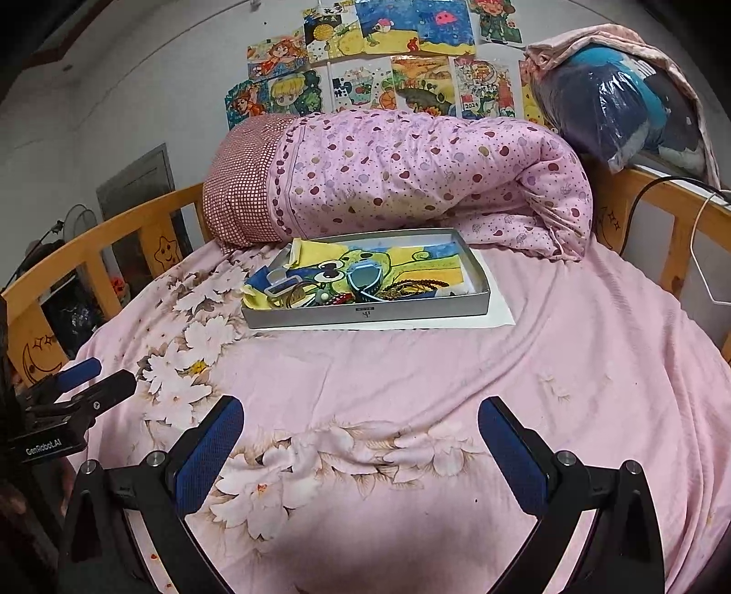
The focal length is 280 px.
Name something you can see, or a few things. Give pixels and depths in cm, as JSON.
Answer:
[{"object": "grey metal tray", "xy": [366, 314], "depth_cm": 36.6}, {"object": "rolled pink dotted quilt", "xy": [411, 178], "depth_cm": 46.7}, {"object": "white sheet", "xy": [498, 311], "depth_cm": 35.3}, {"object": "blue watch", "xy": [366, 279], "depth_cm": 42.7}]

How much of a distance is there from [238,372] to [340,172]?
0.429m

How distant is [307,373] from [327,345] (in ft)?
0.168

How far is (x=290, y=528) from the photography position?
162mm

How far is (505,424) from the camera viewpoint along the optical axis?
0.279 feet

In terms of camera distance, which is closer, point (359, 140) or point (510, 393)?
point (510, 393)

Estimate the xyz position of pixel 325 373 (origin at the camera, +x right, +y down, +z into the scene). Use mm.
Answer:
(-38, 62, 307)

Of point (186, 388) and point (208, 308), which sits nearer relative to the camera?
point (186, 388)

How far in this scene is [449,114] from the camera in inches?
37.46

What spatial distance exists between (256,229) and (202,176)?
1009 millimetres

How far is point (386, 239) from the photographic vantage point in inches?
21.94

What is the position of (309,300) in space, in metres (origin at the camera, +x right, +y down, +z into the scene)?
(-0.079, -0.028, 0.438)

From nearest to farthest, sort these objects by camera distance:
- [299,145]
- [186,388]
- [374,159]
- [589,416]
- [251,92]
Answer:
[589,416]
[186,388]
[374,159]
[299,145]
[251,92]

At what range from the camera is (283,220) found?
596mm

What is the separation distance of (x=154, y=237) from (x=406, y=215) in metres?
0.629

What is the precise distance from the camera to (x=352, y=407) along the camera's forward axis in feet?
0.862

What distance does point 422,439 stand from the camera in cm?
21.8

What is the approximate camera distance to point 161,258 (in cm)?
59.6
